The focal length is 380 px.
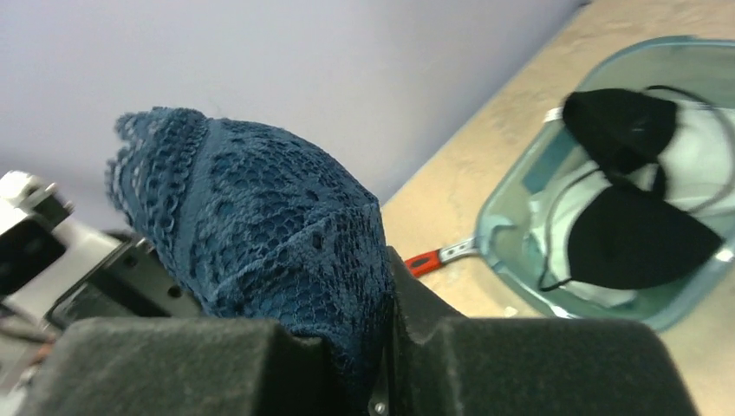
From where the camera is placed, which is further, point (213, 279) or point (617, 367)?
point (213, 279)

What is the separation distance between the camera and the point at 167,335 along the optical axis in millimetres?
34

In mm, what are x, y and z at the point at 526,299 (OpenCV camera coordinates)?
(173, 97, 427)

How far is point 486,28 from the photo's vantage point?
688mm

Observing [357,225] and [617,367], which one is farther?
[357,225]

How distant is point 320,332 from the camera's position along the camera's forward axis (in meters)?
0.068

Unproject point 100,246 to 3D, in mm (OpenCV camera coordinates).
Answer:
(-172, 20, 235)

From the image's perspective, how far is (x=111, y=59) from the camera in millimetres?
509

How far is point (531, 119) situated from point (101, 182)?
2.331ft

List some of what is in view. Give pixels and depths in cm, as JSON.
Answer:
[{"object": "black bra", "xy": [634, 233], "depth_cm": 41.4}]

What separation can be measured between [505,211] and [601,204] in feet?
0.385

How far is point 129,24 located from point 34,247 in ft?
1.374

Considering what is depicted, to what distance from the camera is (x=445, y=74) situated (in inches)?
27.90

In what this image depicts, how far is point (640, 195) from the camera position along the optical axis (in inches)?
17.00

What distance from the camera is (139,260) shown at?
0.767 ft

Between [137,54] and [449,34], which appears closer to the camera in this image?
[137,54]

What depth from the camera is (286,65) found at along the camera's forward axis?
59.8 centimetres

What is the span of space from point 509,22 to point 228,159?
75.2 centimetres
